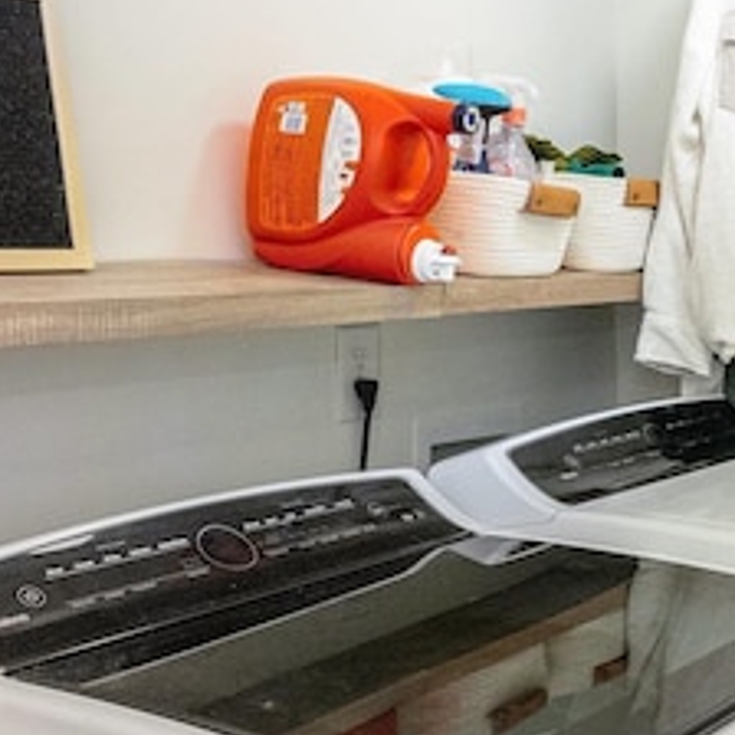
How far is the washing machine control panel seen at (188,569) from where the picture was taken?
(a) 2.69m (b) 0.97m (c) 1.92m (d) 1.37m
c

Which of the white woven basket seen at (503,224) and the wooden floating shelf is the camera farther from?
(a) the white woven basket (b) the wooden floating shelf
a

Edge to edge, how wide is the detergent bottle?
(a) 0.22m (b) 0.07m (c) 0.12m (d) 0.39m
a

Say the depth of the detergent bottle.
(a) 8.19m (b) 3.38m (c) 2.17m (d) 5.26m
c

